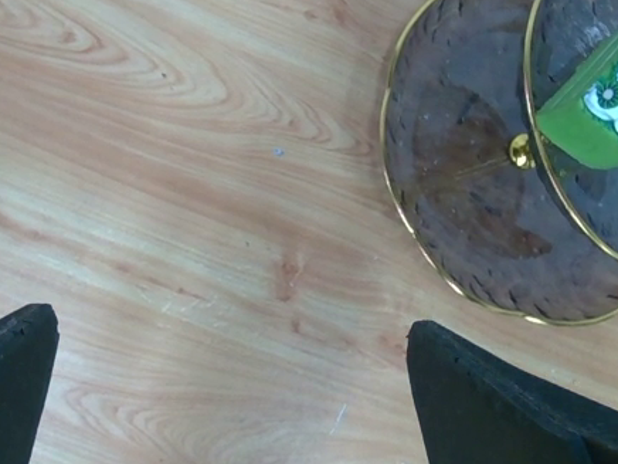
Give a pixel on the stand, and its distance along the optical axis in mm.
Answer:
(474,232), 411 mm

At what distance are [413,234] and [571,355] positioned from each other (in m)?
0.156

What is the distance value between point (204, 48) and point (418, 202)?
167mm

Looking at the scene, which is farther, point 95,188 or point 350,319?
point 350,319

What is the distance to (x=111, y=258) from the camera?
36.1 cm

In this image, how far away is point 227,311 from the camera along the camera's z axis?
0.379 m

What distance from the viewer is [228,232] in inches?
15.10

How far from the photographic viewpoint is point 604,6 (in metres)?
0.321

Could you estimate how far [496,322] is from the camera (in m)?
0.432

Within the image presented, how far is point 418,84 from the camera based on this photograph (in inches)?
15.78

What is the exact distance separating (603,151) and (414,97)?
0.419 feet

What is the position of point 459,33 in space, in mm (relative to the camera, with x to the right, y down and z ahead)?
(94, -126, 407)

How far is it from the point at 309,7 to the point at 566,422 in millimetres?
369

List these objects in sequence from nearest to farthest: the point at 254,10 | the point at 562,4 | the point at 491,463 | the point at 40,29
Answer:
the point at 491,463, the point at 562,4, the point at 40,29, the point at 254,10

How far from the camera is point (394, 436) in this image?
0.404 meters

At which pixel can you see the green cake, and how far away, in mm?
[607, 111], 285 mm

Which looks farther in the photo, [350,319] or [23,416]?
[350,319]

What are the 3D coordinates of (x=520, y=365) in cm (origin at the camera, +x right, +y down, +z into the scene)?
(14.3, 9.2, 43.5)

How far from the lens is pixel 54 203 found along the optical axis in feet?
1.161
